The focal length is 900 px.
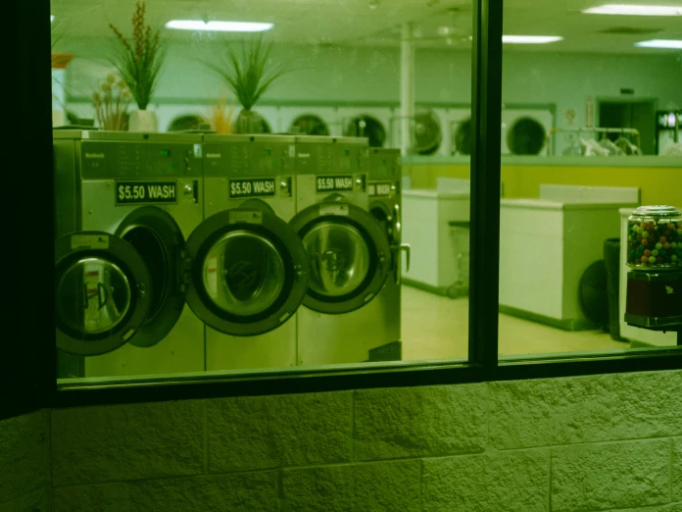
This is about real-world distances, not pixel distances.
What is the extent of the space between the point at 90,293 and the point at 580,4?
8816 mm

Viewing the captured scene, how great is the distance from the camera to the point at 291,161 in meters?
4.42

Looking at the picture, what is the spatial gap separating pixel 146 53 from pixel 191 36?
49 centimetres

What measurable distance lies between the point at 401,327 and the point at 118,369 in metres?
2.18

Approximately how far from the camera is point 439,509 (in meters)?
3.00

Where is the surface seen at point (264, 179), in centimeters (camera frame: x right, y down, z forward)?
(-37, -36, 428)

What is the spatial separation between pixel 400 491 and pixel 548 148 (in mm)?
10359

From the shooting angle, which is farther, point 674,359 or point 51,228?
point 674,359

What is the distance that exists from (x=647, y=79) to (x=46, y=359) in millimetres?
11523

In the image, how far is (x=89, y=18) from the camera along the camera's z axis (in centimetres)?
407

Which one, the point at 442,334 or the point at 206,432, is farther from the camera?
the point at 442,334

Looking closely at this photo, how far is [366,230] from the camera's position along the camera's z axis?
15.7 feet

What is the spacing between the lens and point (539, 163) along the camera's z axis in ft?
25.3

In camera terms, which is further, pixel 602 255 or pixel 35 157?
pixel 602 255

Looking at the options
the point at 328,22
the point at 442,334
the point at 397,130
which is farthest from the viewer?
the point at 397,130

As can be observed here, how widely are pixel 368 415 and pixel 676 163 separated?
3.74 meters

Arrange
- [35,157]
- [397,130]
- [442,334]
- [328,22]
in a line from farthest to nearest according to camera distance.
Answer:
[397,130]
[328,22]
[442,334]
[35,157]

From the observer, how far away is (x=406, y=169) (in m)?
11.2

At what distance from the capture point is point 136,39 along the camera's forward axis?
4.16 metres

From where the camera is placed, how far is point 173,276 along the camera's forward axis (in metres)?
3.85

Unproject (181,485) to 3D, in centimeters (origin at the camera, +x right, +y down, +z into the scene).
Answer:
(-49, 71, 278)

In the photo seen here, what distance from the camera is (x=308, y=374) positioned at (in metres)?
2.88

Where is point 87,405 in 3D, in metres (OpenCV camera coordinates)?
(-0.74, 0.44, 2.66)
